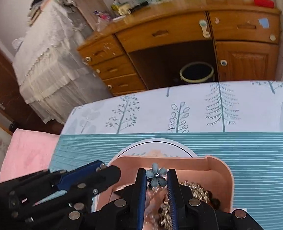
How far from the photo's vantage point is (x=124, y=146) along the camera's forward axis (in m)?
0.286

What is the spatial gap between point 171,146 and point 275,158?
0.173m

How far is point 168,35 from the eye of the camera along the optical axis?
2.202ft

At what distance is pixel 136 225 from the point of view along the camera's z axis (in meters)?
0.058

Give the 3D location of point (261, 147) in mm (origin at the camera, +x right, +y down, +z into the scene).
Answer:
(178, 42, 168)

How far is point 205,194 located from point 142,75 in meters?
0.936

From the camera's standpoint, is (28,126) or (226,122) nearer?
(226,122)

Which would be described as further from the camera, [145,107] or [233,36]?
[233,36]

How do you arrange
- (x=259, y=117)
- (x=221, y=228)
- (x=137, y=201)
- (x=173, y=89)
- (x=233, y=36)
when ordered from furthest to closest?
(x=233, y=36) > (x=173, y=89) > (x=259, y=117) > (x=137, y=201) > (x=221, y=228)

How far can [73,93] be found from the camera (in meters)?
1.215

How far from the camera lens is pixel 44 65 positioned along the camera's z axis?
1.067 meters

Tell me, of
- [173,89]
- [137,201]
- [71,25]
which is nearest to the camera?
[137,201]

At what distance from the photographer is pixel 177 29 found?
0.626m

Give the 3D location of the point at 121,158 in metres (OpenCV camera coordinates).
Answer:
(-0.031, 0.063, 0.215)

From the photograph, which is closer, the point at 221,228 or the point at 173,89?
the point at 221,228

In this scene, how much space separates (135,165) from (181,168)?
0.073 meters

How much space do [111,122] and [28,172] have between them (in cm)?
77.7

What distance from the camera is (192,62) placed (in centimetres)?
104.8

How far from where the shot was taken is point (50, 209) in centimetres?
7.1

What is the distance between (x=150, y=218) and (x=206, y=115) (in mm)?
193

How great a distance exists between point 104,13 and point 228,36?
0.941 m

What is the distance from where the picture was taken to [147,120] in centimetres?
30.1

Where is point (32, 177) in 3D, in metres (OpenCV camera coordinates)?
(-0.113, 0.057, 0.113)
